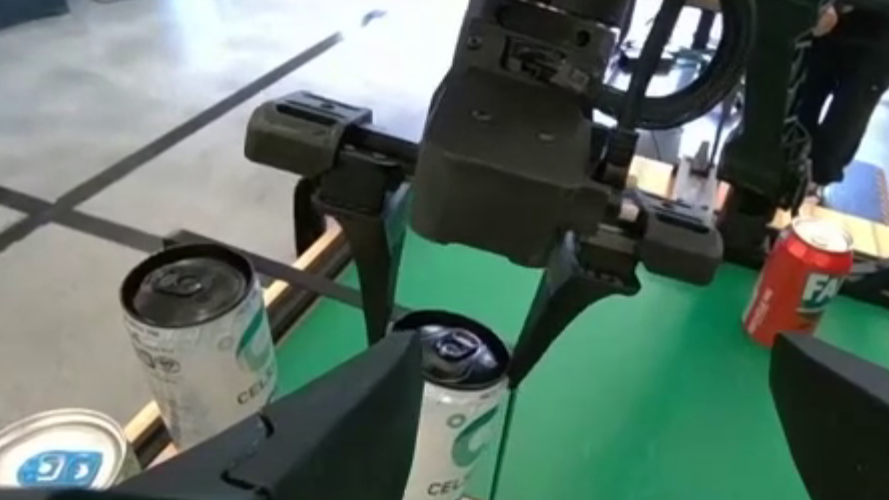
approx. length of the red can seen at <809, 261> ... 12.6 cm
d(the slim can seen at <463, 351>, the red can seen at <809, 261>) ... 37.3 cm
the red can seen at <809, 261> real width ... 6.0 cm
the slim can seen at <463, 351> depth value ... 28.1 cm
